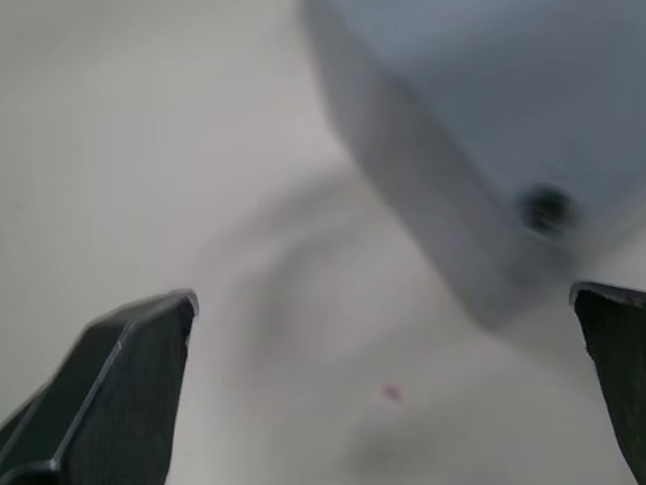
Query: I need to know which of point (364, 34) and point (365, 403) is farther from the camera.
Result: point (365, 403)
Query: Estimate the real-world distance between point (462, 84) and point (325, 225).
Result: about 0.065m
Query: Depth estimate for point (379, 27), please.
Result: about 0.095m
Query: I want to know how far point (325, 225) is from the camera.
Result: about 0.146m
